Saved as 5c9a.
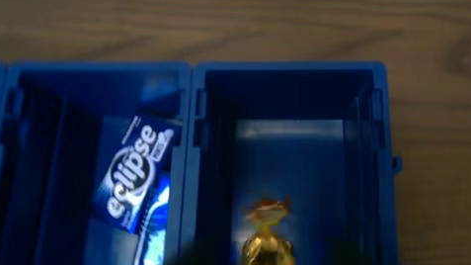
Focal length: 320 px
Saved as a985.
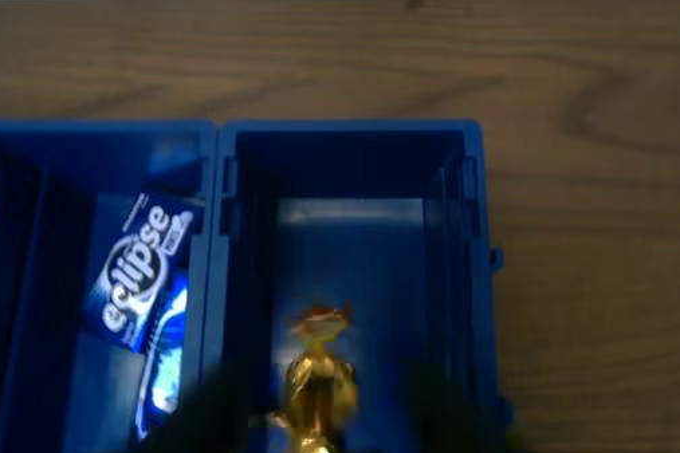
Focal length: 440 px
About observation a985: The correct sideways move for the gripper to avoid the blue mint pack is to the right.
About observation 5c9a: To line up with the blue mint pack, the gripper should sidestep left.
